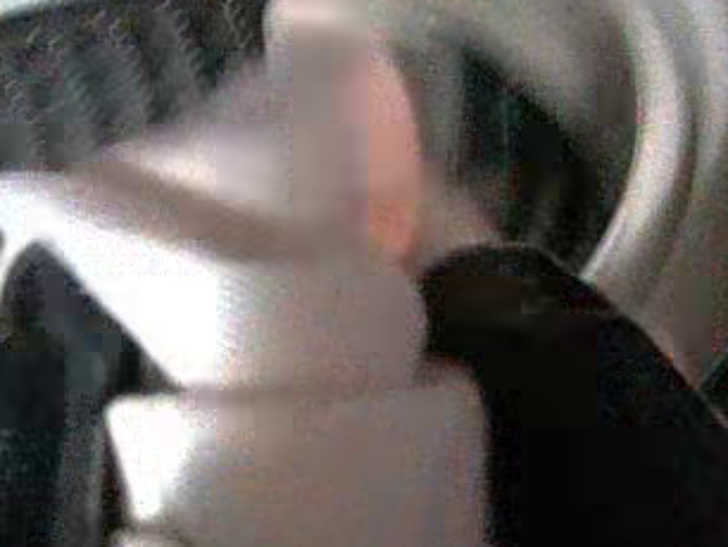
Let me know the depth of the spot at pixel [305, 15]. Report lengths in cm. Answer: 42.2 cm
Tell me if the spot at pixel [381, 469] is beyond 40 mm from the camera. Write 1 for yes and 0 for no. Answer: 1
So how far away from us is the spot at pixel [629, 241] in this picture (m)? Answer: 0.284 m
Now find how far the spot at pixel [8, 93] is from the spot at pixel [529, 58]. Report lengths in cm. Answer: 23.4 cm
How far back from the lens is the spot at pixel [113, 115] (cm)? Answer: 44.1 cm
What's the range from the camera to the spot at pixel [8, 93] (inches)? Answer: 17.0 in
